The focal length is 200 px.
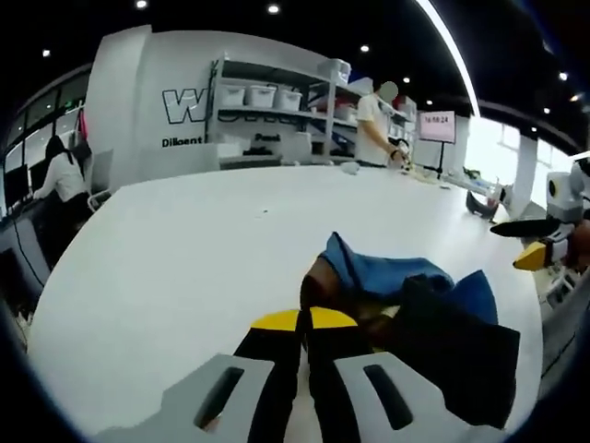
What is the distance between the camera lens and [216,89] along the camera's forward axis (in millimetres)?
1452

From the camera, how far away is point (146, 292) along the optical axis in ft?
0.54

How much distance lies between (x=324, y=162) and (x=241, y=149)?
0.98 meters

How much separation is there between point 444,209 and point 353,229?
0.48 m

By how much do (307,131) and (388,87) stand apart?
5.873 feet

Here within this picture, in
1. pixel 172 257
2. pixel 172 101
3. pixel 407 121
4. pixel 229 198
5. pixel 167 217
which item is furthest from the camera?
pixel 407 121

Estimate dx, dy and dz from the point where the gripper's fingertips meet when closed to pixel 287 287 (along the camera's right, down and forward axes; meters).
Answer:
(-0.011, 0.023, 0.085)

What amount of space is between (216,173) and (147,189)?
1.130ft

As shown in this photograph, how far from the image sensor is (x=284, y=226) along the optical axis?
0.35 meters

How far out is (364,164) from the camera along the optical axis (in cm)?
157.0

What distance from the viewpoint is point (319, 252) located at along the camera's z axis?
0.28 meters

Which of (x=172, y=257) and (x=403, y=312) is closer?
(x=403, y=312)

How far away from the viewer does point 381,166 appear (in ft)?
5.10

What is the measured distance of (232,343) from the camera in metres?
0.14

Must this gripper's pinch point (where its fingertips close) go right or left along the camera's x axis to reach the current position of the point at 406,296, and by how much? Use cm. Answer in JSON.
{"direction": "right", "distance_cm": 8.1}

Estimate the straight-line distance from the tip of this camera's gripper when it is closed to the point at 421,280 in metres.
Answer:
0.10

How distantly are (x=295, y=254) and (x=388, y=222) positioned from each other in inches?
9.75

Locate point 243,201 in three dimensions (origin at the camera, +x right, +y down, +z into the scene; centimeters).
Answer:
(-13.7, -4.8, 46.7)

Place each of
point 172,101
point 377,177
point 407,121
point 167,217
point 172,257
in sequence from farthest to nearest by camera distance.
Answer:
point 407,121 → point 172,101 → point 377,177 → point 167,217 → point 172,257

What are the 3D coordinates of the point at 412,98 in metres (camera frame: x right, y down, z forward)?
(3.080, -3.347, 3.887)

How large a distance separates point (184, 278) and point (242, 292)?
78 millimetres

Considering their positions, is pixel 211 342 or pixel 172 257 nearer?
pixel 211 342

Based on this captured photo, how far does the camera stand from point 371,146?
1496 millimetres

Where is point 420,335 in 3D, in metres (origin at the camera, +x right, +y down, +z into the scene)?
(0.083, 0.078, 0.097)

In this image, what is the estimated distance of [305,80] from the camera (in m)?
2.21

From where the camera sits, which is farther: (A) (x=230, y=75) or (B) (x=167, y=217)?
(A) (x=230, y=75)

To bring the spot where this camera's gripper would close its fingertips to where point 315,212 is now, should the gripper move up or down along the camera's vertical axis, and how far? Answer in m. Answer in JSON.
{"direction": "up", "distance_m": 0.069}
